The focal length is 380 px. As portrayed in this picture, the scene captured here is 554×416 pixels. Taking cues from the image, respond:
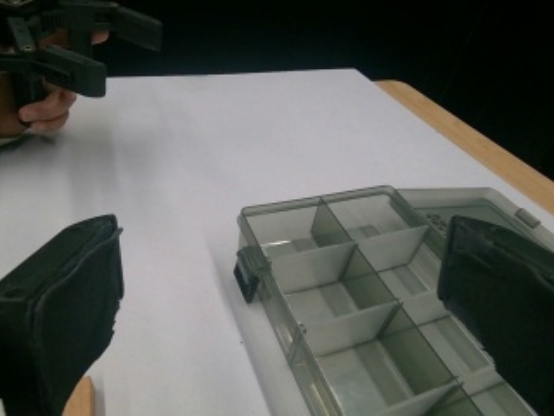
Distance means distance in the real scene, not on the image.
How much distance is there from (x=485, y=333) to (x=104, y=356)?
0.199 meters

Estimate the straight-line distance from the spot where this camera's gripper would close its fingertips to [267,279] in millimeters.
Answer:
119

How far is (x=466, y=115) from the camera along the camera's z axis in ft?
4.718

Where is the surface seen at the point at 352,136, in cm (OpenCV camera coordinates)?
(8.7, -8.4, 45.1)

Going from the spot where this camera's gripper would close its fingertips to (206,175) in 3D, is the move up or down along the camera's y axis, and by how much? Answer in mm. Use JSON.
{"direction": "up", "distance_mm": 37}

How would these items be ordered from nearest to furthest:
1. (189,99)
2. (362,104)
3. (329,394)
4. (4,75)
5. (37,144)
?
(329,394)
(4,75)
(37,144)
(189,99)
(362,104)

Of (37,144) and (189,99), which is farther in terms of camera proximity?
(189,99)

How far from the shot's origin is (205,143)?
1.296 feet

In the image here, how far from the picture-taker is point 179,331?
0.229 meters

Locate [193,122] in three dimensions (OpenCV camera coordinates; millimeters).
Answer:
(-96, -98, 422)

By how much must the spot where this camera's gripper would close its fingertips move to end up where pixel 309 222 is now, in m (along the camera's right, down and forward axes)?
(0.024, 0.005, 0.183)

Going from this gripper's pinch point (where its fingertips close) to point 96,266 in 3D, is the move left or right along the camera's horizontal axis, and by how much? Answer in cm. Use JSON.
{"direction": "left", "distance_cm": 3.6}

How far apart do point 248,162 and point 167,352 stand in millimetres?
212

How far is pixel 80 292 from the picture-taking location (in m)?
0.068

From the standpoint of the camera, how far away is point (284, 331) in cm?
22.1

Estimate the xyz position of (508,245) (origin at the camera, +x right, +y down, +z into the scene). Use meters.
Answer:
(0.046, 0.007, 0.079)

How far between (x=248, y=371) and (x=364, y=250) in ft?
0.364

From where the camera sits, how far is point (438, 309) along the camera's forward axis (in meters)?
0.253

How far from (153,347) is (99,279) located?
6.43 inches

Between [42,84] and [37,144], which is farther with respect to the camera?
[37,144]

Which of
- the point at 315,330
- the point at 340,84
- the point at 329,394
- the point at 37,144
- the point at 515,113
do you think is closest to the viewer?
the point at 329,394

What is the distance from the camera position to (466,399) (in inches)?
7.37

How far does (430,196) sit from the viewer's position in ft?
1.130

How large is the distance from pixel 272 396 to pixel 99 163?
257 mm

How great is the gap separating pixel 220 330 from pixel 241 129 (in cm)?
25.3

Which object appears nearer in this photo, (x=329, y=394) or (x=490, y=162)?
(x=329, y=394)

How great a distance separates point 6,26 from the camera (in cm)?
24.3
